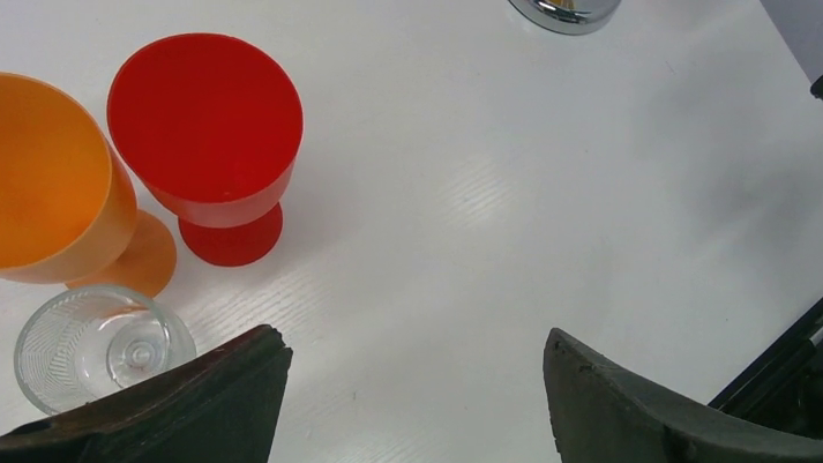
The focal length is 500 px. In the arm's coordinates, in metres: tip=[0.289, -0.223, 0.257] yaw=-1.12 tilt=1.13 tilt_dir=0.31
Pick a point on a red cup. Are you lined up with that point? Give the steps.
Red cup: pixel (206, 107)
Going straight down, the gripper lands at: (334, 366)
Gap right in the image ≈ -0.081 m
Gap up in the image ≈ 0.117 m
Image right, in the arm's axes = (cos(yaw), sin(yaw)) = (cos(-1.12), sin(-1.12)) = (0.436, -0.900)
Image up, in the arm's axes = (-sin(yaw), cos(yaw)) = (0.900, 0.436)
Move = gap right × image right + gap up × image up = -0.081 × (0.436, -0.900) + 0.117 × (0.900, 0.436) = (0.070, 0.124) m
Target = tip + move = (0.289, -0.223) + (0.070, 0.124) = (0.359, -0.099) m
Length of the move = √(0.070² + 0.124²) = 0.142 m
Lined up (within 0.02 m)? 0.142 ≥ 0.02, so no
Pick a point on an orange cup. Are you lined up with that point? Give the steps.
Orange cup: pixel (38, 221)
Going straight down, the gripper lands at: (334, 366)
Gap right in the image ≈ -0.149 m
Gap up in the image ≈ 0.058 m
Image right, in the arm's axes = (cos(yaw), sin(yaw)) = (cos(-1.12), sin(-1.12)) = (0.436, -0.900)
Image up, in the arm's axes = (-sin(yaw), cos(yaw)) = (0.900, 0.436)
Move = gap right × image right + gap up × image up = -0.149 × (0.436, -0.900) + 0.058 × (0.900, 0.436) = (-0.013, 0.159) m
Target = tip + move = (0.289, -0.223) + (-0.013, 0.159) = (0.276, -0.064) m
Length of the move = √((-0.013)² + 0.159²) = 0.160 m
Lined up (within 0.02 m)? 0.160 ≥ 0.02, so no
